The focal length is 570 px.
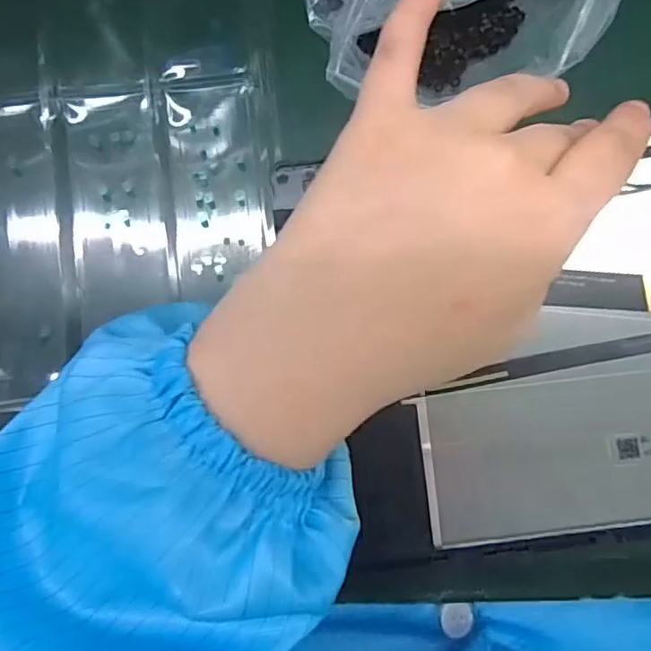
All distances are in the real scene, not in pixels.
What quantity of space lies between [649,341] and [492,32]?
0.452 feet

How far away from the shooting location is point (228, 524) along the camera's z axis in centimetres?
15.3

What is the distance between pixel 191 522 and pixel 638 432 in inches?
6.58

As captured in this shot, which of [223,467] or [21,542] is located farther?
[21,542]

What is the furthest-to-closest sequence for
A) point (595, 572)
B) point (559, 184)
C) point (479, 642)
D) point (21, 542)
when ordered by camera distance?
point (479, 642)
point (595, 572)
point (21, 542)
point (559, 184)

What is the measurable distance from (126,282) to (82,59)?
3.76 inches

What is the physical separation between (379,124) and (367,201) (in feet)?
0.09

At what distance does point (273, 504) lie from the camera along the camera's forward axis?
0.16 metres

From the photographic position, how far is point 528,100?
16.9cm

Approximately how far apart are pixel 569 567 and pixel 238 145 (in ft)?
0.72

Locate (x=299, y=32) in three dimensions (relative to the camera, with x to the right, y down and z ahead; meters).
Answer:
(-0.011, -0.124, 0.225)

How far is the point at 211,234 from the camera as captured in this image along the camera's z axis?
0.24m

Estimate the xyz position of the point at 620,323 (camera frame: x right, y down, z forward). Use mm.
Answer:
(109, -2, 213)

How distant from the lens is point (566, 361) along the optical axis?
21.4cm

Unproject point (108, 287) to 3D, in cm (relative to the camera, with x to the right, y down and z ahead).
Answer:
(-8.9, -1.7, 23.7)

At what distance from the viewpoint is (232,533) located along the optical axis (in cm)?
15.3

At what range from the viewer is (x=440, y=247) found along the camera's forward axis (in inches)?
5.57

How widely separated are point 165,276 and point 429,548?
143mm

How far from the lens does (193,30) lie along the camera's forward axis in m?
0.23

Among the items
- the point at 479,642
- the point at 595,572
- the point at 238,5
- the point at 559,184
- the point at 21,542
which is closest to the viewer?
the point at 559,184

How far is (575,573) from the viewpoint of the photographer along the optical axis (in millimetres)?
249

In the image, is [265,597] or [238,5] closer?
[265,597]
